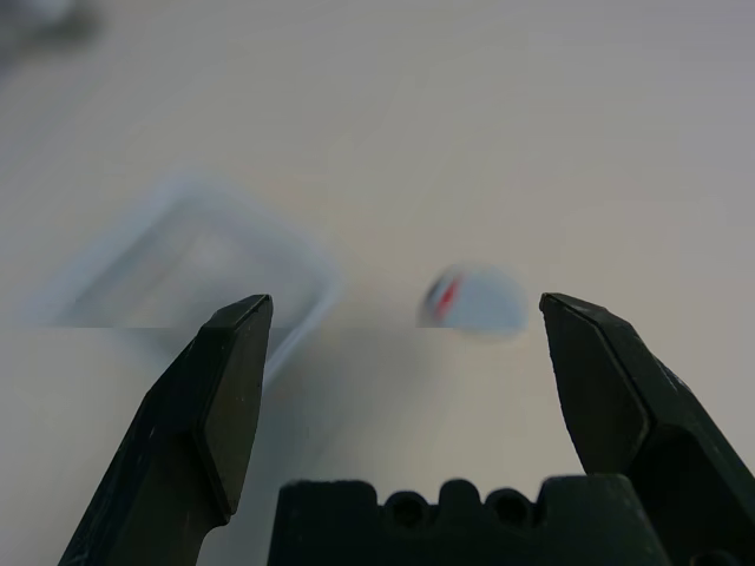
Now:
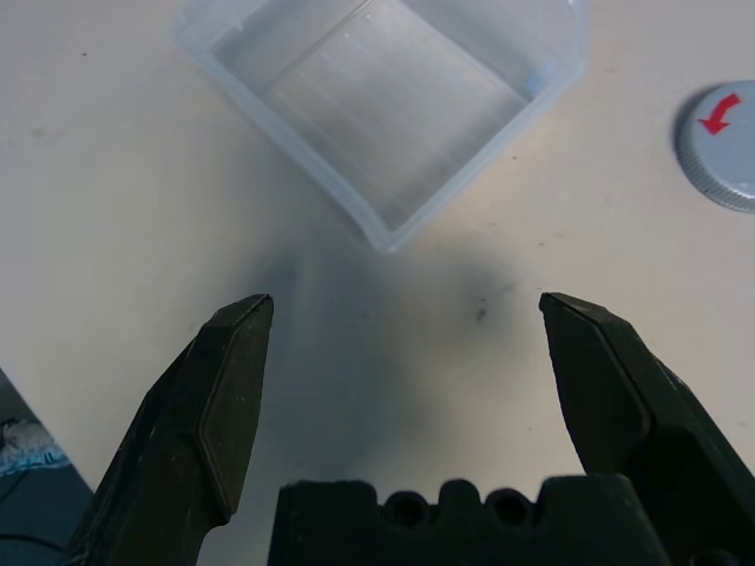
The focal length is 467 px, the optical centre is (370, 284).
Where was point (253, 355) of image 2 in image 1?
on the gripper
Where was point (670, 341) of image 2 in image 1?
[470, 472]
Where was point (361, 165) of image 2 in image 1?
hidden
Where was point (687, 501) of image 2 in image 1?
on the gripper
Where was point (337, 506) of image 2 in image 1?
on the gripper
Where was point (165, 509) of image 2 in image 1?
on the gripper
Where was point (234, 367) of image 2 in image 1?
on the gripper
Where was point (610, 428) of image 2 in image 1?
on the gripper
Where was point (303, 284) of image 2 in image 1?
hidden
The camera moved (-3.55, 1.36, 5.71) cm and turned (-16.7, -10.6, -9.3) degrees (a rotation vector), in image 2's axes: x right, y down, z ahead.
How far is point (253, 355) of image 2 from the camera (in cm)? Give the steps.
In image 1: it moves with the camera, so can't triangulate
Depth ≈ 11.1 cm
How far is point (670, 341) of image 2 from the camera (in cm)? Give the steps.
In image 1: (470, 472)
Lens distortion: small
Corrected for the turn = (470, 472) rotated by (16.7, 10.6, 9.3) degrees = (533, 352)
Disparity in x = 533 − 670 = -137 px
Pixels from centre = 533 − 370 = 163 px
Depth = (focal length × move right − pixels from centre × move ahead) / disparity = (467 × (-3.55) − 163 × 5.71) / (-137) = (-1657.85 − 930.73) / (-137) = -2588.58 / (-137) = 18.9 cm
